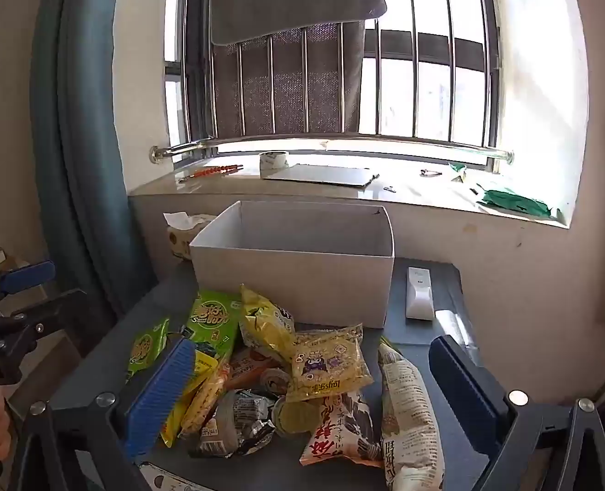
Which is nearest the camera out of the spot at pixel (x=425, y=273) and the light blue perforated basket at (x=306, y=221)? Not in the image.
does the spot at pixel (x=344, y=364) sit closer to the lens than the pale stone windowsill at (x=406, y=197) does Yes.
